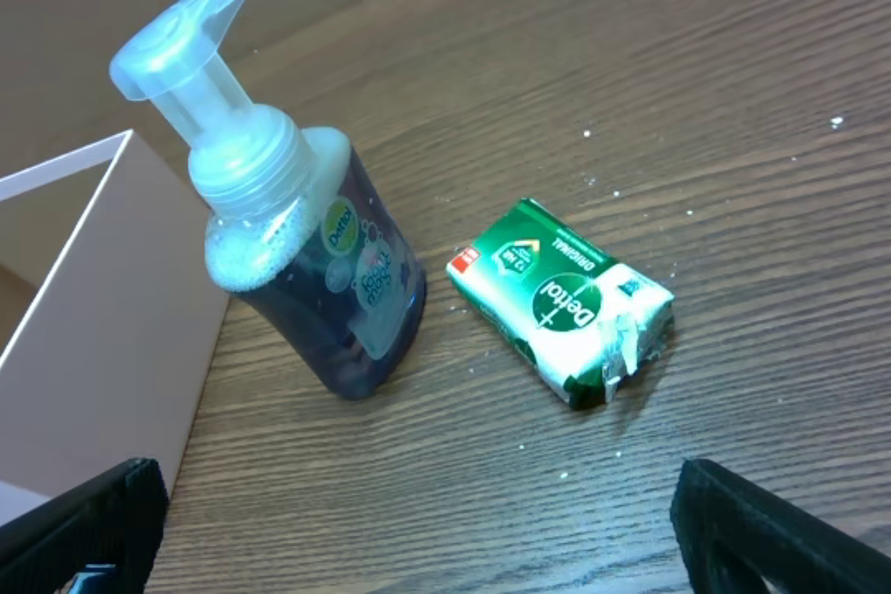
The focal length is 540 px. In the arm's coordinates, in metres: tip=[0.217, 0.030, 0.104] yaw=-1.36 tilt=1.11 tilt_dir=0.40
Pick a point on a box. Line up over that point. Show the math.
Box: at (58, 302)
Where the gripper would land: (531, 590)
Offset right in the image ≈ -0.163 m
Offset up in the image ≈ 0.097 m
Image right, in the arm's axes = (cos(yaw), sin(yaw)) = (cos(-1.36), sin(-1.36)) = (0.209, -0.978)
Image up, in the arm's axes = (-sin(yaw), cos(yaw)) = (0.978, 0.209)
Move = offset right · image right + offset up · image up = -0.163 · (0.209, -0.978) + 0.097 · (0.978, 0.209) = (0.061, 0.180) m
Target = tip + move = (0.217, 0.030) + (0.061, 0.180) = (0.278, 0.210) m
Length of the move = √(0.061² + 0.180²) = 0.190 m
Lined up before the move (within 0.02 m)? 0.190 ≥ 0.02, so no
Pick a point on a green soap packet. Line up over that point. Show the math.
Green soap packet: at (575, 307)
Where the gripper would land: (531, 590)
Offset right in the image ≈ 0.033 m
Offset up in the image ≈ 0.093 m
Image right, in the arm's axes = (cos(yaw), sin(yaw)) = (cos(-1.36), sin(-1.36)) = (0.209, -0.978)
Image up, in the arm's axes = (-sin(yaw), cos(yaw)) = (0.978, 0.209)
Move = offset right · image right + offset up · image up = 0.033 · (0.209, -0.978) + 0.093 · (0.978, 0.209) = (0.098, -0.013) m
Target = tip + move = (0.217, 0.030) + (0.098, -0.013) = (0.315, 0.017) m
Length of the move = √(0.098² + (-0.013)²) = 0.099 m
Lined up before the move (within 0.02 m)? 0.099 ≥ 0.02, so no
